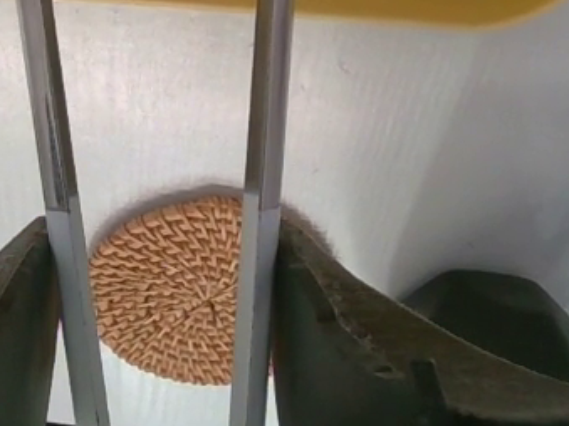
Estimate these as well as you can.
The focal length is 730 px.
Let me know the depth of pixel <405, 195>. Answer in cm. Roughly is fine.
About 26cm
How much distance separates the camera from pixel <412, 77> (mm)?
About 230mm
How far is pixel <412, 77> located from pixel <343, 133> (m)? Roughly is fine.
About 0.03m
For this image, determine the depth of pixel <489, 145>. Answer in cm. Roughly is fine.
About 25cm
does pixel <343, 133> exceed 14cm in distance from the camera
Yes
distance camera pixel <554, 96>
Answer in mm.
About 237mm
